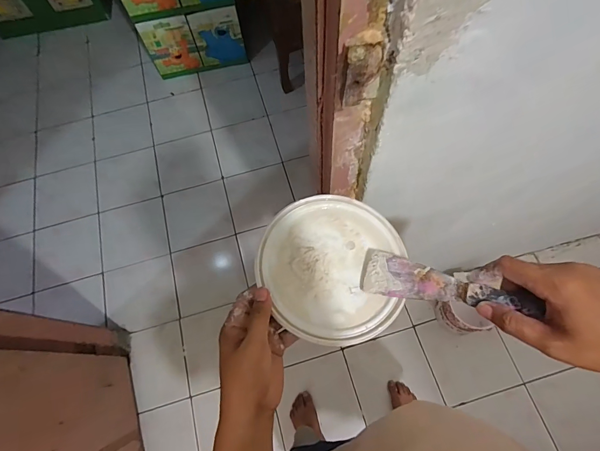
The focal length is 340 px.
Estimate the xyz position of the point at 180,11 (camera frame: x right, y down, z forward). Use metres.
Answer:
(-0.605, -1.087, 1.748)

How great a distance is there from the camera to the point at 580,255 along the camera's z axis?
148.0 cm

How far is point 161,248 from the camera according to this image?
160.1cm

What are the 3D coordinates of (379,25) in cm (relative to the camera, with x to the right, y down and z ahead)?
(6.6, -16.4, 28.3)

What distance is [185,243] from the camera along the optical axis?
5.291 ft

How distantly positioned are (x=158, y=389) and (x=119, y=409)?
0.898 feet

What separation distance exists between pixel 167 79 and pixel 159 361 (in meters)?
1.583

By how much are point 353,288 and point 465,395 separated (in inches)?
45.05

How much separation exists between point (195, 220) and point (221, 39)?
3.419ft

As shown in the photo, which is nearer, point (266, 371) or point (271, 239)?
point (266, 371)

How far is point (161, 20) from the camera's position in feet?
5.764

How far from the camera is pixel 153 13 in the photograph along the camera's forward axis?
1736 millimetres

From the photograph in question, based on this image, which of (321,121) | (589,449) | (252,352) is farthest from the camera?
(589,449)

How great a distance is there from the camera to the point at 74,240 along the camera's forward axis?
1.637 m

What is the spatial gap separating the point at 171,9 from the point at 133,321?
151.1 centimetres

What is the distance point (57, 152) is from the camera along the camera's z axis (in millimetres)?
1863

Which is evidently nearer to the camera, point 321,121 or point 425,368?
point 321,121

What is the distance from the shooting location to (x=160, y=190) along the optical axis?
67.07 inches

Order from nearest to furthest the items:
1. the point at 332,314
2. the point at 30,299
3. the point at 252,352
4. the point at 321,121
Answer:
the point at 252,352 < the point at 332,314 < the point at 321,121 < the point at 30,299

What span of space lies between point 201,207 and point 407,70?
147.7 cm

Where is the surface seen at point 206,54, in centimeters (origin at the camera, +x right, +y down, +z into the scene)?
(-53.9, -97.8, 197.7)

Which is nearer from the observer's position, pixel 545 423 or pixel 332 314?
pixel 332 314

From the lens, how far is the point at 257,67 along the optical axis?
202.6 cm
